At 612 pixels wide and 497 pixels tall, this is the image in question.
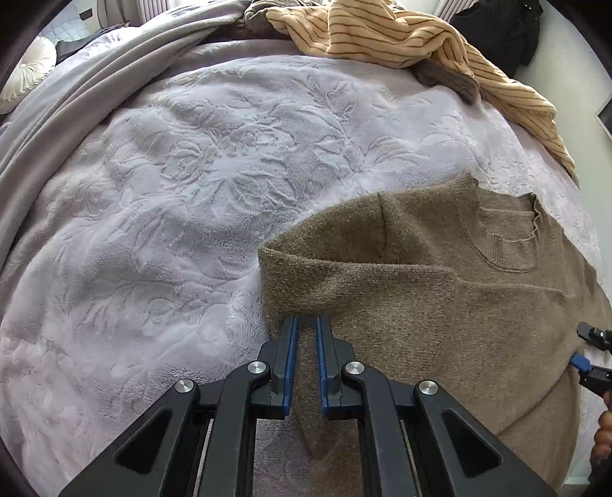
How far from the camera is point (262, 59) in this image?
24.8 cm

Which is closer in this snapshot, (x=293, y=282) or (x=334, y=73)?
(x=293, y=282)

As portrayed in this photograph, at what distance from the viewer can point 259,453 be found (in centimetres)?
11.1

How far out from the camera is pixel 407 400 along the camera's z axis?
0.066 metres

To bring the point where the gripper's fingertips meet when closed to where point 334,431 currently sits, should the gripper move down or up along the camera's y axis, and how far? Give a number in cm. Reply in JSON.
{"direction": "down", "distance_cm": 6.7}

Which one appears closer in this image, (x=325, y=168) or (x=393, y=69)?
(x=325, y=168)

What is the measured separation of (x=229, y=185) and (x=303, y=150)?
75 mm

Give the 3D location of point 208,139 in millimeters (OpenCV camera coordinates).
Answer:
(-94, -114, 190)

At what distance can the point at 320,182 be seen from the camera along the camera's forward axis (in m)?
0.191

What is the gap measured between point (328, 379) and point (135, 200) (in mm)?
197

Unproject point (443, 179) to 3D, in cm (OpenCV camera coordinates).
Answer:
(12.5, -7.3, 18.2)

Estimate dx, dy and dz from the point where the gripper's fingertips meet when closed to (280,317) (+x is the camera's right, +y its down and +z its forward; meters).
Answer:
(-0.015, -0.002, 0.001)

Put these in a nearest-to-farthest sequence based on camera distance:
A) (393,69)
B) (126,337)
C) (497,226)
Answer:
(126,337), (497,226), (393,69)

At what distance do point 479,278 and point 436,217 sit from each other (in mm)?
66

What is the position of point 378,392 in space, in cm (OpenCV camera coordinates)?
(2.4, 4.4, 6.6)

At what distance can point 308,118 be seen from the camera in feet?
0.701

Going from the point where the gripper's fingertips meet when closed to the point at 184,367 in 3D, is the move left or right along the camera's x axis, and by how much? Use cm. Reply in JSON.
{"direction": "left", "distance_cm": 7.6}

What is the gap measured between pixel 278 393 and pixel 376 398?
33 millimetres

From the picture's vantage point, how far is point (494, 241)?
182mm

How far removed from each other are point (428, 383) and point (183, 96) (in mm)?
340

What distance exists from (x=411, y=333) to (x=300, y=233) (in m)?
0.093

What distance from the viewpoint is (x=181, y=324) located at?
0.137 metres

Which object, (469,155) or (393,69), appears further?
(393,69)

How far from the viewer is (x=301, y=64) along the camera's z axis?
0.808 feet

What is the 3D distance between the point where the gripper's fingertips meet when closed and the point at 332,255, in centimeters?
4.4

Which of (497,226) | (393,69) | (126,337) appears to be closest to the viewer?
(126,337)

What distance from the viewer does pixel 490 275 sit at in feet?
0.542
